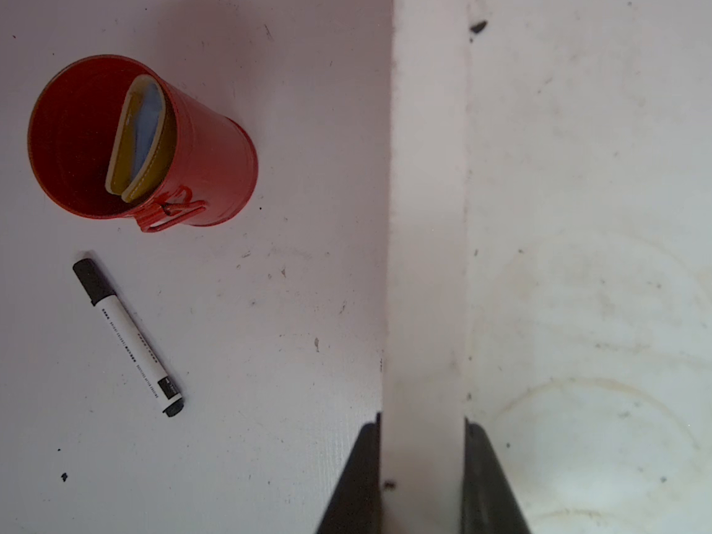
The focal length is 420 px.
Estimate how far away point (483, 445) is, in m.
0.085
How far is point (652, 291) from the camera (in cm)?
10.4
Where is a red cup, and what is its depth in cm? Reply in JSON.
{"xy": [205, 190], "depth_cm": 28.9}
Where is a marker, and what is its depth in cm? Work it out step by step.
Location: (102, 295)
Edges: (79, 260), (178, 412)
Span in pixels = √((178 − 79)² + (412 − 260)²) = 181 px
Real span ≈ 14.8 cm
Distance from the camera = focal length × real span ÷ span in pixels = 420 × 14.8 ÷ 181 = 34.3 cm
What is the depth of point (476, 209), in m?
0.105
